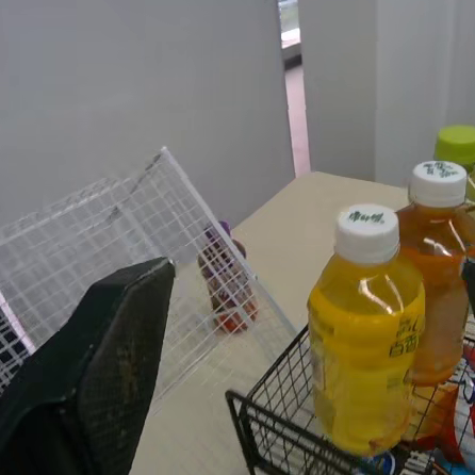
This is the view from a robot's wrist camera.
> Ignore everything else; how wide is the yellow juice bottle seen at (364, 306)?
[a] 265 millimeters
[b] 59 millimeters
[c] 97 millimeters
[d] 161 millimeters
b
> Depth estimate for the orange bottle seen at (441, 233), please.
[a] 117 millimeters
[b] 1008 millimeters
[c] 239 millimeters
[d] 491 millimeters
c
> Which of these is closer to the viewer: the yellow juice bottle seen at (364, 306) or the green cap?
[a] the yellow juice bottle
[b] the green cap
a
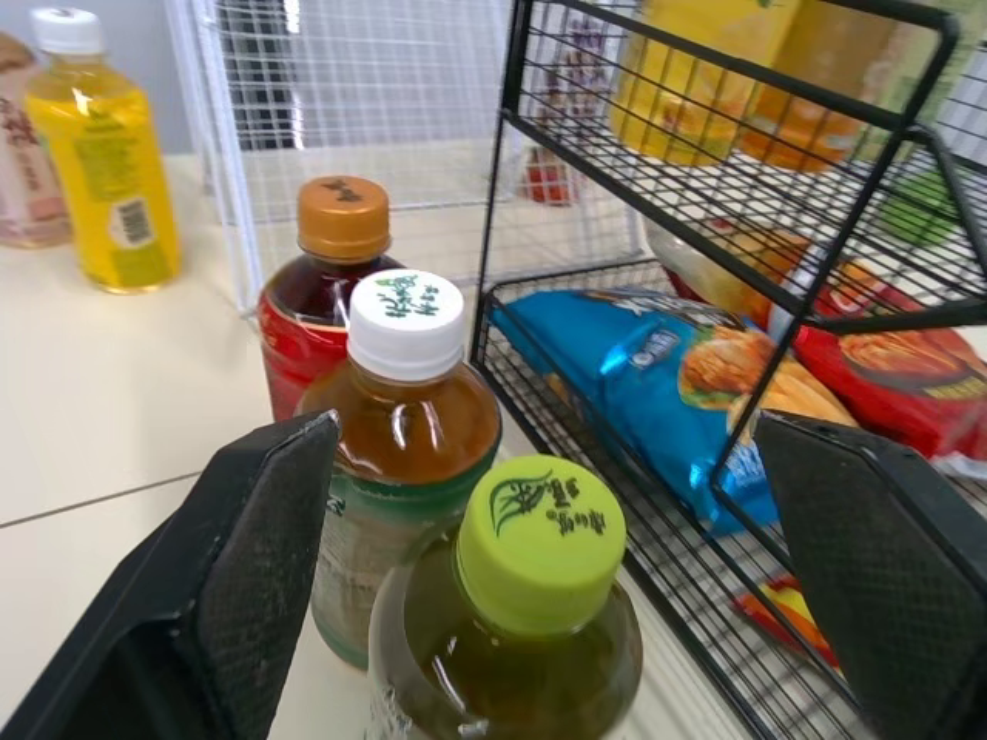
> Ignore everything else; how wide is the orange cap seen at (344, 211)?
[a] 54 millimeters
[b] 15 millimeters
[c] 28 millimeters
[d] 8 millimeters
c
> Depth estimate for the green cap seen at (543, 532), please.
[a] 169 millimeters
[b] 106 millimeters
b
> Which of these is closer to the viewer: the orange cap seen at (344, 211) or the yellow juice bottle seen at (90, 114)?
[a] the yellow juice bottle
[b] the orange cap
b
